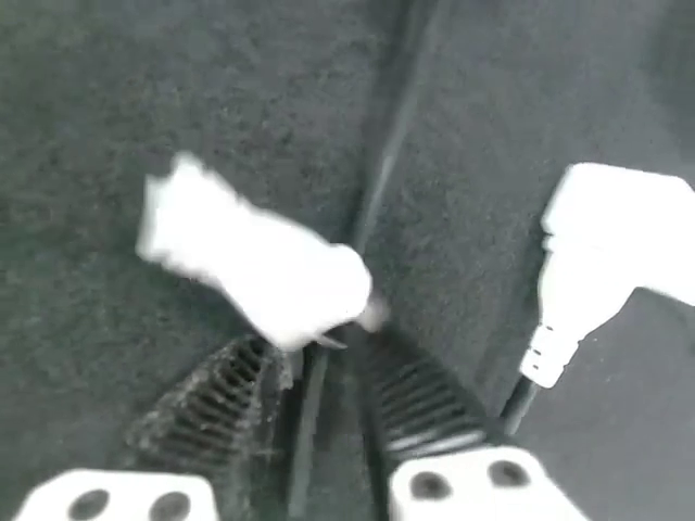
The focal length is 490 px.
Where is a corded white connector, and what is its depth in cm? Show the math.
Pixel: (209, 241)
Opposite edges: (146, 199), (352, 319)
Apparent size = sqrt((352 - 146)^2 + (319 - 199)^2) = 238 px
True size ≈ 5.1 cm
Distance = focal length * true size / apparent size = 490 * 5.1 / 238 = 10.5 cm
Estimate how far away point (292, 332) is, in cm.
11.0
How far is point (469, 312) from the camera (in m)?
0.132
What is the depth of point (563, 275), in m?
0.131
